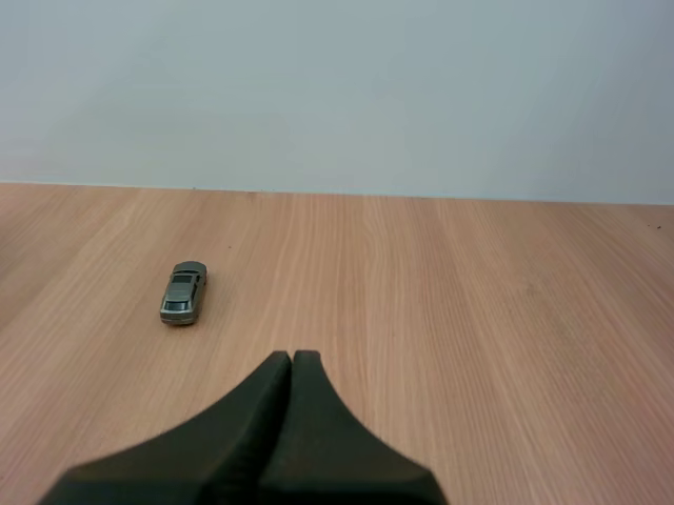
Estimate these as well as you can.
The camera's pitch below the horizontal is 35°.
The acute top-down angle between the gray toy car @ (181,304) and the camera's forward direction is 7°.
